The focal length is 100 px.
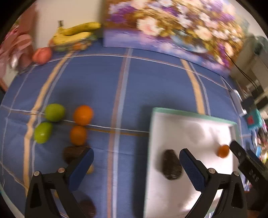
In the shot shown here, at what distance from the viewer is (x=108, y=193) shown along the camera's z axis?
136 mm

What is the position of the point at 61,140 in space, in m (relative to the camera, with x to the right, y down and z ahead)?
(-0.144, 0.045, 0.158)

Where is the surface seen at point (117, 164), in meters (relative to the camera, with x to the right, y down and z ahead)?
(-0.030, 0.079, 0.160)

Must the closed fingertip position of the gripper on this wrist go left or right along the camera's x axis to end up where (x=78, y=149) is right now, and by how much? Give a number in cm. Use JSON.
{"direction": "left", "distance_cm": 9.1}

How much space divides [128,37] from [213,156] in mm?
429

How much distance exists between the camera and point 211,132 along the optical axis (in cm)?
20.7

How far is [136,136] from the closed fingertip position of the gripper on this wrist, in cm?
5.3

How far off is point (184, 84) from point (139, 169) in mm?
240

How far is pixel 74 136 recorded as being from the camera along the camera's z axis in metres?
0.14

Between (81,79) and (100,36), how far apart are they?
274 mm

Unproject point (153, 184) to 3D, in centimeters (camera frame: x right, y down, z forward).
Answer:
(3.2, 11.6, 15.0)

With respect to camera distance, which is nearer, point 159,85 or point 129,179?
point 129,179

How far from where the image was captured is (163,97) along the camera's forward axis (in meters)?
0.23

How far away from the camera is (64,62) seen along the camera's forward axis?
0.24 m

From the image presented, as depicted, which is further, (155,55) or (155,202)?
(155,55)

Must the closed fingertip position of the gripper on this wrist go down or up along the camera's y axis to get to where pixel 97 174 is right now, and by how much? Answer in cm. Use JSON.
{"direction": "down", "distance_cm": 6.2}

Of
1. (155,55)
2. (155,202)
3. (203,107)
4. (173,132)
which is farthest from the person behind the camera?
(155,55)

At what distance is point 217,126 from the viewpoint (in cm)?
21.6

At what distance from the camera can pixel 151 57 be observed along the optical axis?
0.29 meters

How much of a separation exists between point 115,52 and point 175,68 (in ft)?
0.66

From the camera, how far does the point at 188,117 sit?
19.9 centimetres

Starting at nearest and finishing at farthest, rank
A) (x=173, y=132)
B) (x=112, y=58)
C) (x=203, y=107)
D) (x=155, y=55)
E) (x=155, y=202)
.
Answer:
(x=155, y=202), (x=173, y=132), (x=203, y=107), (x=112, y=58), (x=155, y=55)

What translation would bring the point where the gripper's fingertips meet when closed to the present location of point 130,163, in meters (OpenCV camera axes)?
(-0.008, 0.042, 0.033)

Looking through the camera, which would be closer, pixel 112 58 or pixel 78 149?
pixel 78 149

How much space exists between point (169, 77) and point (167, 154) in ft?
0.66

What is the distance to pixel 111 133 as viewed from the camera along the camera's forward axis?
18.0 centimetres

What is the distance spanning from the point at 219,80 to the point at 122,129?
0.45 m
